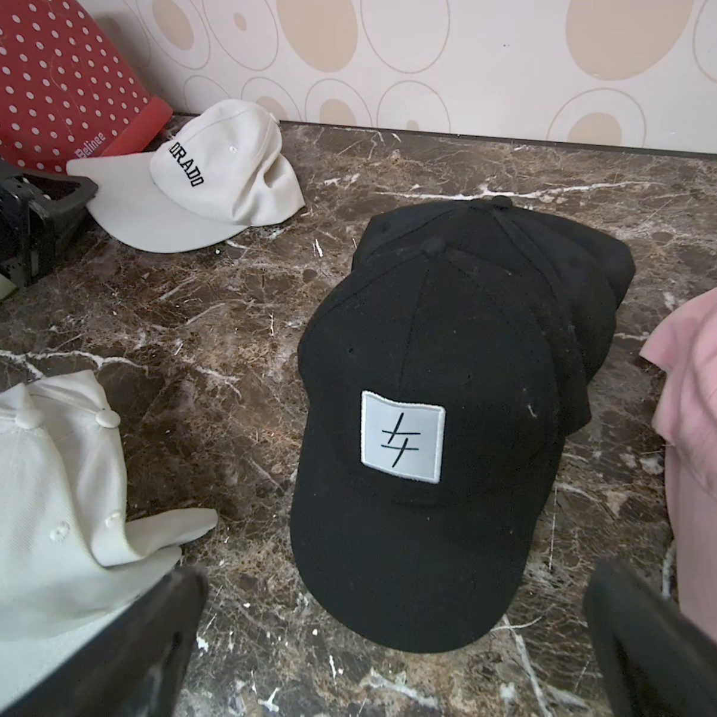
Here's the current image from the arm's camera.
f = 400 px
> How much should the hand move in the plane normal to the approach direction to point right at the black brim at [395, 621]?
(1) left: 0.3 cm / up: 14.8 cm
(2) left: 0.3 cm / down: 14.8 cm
2
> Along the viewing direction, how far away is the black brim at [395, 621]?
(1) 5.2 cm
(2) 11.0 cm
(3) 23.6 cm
3
